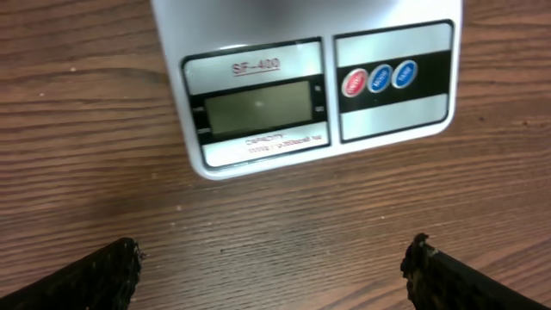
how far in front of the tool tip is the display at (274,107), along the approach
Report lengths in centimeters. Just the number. 6.7
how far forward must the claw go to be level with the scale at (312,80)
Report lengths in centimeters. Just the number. 7.3
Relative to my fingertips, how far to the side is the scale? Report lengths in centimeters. 1.9 to the right
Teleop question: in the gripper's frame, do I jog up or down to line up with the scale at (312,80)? up
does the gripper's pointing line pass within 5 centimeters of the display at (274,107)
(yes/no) Yes
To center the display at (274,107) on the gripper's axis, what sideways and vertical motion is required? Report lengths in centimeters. 0.1 to the left, 3.2 up
